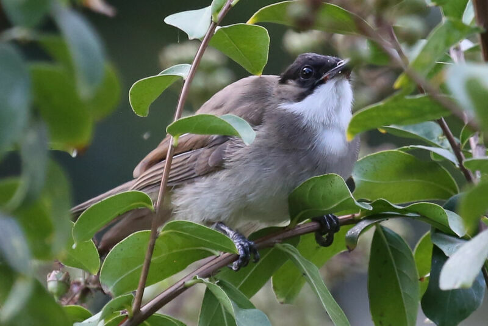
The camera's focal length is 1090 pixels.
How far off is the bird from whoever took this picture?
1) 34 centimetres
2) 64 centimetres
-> 2)
